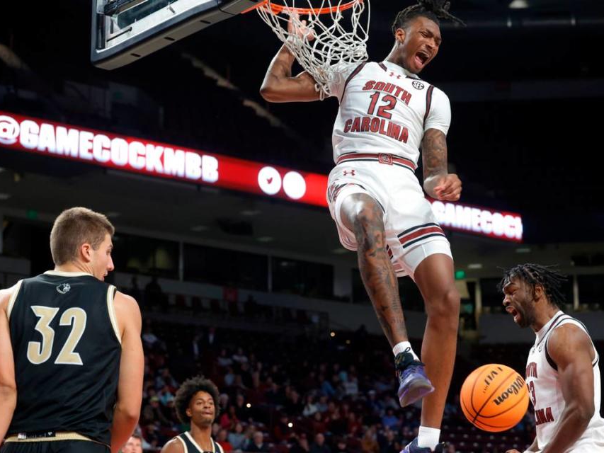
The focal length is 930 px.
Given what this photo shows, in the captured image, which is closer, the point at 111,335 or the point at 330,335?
the point at 111,335

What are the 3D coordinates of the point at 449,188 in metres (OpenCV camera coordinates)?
(0.72, -0.18, 4.51)

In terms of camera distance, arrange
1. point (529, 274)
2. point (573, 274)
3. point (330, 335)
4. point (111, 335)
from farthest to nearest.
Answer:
point (573, 274) > point (330, 335) > point (529, 274) > point (111, 335)

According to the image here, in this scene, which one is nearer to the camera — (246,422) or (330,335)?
(246,422)

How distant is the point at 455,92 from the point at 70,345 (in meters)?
25.3

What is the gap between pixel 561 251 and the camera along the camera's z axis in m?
28.5

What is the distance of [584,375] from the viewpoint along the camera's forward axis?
5055mm

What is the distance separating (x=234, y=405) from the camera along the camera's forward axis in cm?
1781

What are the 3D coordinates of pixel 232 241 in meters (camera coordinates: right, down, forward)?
(-1.97, 0.41, 26.42)

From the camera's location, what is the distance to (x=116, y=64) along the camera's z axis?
5.67m

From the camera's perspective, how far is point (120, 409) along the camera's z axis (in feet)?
11.9

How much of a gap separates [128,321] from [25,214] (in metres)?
20.2

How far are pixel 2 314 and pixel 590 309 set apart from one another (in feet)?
93.8

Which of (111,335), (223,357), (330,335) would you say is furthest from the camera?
(330,335)

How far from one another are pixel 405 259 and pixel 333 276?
24.5m

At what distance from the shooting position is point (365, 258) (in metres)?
4.22

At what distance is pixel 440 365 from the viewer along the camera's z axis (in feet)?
14.5

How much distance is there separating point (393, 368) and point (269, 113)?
26.1 ft

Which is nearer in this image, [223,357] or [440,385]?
[440,385]

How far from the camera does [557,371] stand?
5275mm

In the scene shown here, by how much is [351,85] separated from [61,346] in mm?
2152

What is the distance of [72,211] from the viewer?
377 centimetres

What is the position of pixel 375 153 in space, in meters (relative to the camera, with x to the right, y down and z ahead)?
(0.37, -0.37, 4.67)
